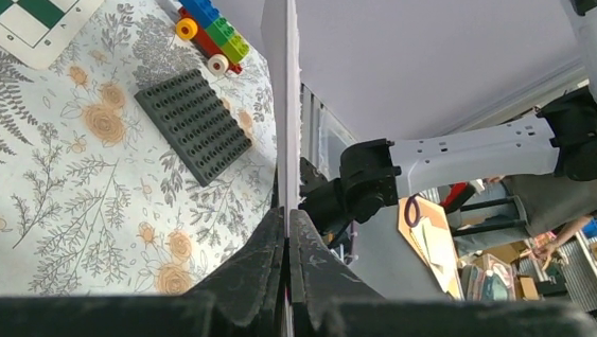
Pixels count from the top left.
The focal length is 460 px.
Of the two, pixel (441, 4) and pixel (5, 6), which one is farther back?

pixel (441, 4)

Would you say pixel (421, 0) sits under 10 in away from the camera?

No

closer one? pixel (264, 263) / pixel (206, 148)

pixel (264, 263)

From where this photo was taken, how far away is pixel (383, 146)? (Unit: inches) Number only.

23.4

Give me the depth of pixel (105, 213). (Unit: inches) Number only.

15.8

